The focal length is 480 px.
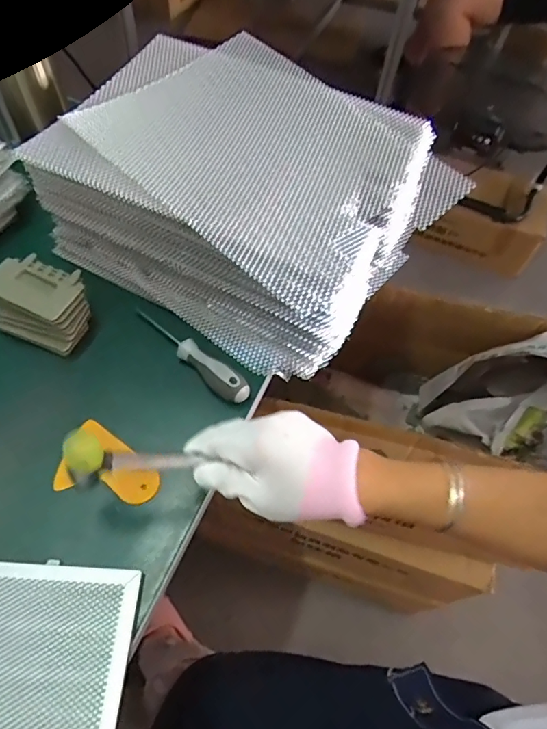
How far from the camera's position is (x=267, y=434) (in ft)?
1.094

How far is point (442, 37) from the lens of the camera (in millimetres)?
1517

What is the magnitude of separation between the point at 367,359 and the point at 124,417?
445mm

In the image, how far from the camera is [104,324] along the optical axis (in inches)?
20.25

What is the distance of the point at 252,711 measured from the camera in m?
0.533

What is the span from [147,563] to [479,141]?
1261 mm

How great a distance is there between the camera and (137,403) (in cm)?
48.9

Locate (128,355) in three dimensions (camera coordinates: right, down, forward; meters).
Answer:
(-0.151, -0.010, 0.502)

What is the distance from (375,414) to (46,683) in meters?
0.600

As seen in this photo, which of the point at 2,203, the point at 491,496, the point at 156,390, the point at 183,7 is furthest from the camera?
the point at 183,7

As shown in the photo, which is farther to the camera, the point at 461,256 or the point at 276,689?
the point at 461,256

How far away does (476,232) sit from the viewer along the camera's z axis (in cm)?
147.9

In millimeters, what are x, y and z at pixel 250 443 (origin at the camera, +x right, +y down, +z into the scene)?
(-16, 54, 330)

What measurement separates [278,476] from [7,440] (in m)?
0.286

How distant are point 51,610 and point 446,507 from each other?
1.010 feet

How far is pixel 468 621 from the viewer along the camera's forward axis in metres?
1.153

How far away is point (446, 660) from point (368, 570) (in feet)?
1.682

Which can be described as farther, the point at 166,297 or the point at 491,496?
the point at 166,297

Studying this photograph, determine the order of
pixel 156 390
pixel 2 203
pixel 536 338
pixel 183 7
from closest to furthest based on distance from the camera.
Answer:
1. pixel 156 390
2. pixel 2 203
3. pixel 536 338
4. pixel 183 7

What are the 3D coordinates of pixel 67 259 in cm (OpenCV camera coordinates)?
(-23.4, -11.9, 54.7)

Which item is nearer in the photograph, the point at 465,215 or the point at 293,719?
the point at 293,719

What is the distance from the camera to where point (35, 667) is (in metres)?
0.356

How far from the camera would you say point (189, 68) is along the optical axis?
0.537 m
